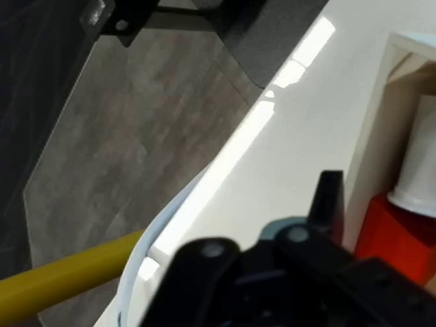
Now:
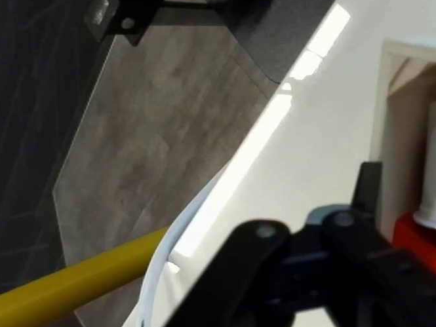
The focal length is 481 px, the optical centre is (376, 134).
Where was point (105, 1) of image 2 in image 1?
[102, 3]
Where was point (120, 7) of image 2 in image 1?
[116, 9]
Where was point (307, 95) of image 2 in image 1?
[289, 103]
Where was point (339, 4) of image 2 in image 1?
[324, 16]
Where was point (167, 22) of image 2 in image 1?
[157, 26]
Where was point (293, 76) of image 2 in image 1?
[277, 83]
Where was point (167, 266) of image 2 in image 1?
[146, 261]
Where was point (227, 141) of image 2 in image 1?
[207, 147]
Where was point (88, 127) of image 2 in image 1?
[65, 128]
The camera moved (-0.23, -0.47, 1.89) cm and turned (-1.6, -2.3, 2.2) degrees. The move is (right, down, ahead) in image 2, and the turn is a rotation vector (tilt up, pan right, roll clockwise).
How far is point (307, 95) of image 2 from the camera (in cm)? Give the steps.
Same point in image 1: (289, 103)
Lens distortion: small
Without the rotation = (289, 103) rotated by (1.6, 2.3, -2.2) degrees = (307, 93)
Parallax in y = 93 − 95 = -2 px, too small to triangulate
Depth by eye ≈ 25.2 cm
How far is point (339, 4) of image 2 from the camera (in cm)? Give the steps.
Same point in image 1: (324, 16)
Lens distortion: small
Without the rotation = (324, 16) rotated by (1.6, 2.3, -2.2) degrees = (338, 4)
Parallax in x = 338 − 339 = -1 px, too small to triangulate
Depth by eye ≈ 23.1 cm
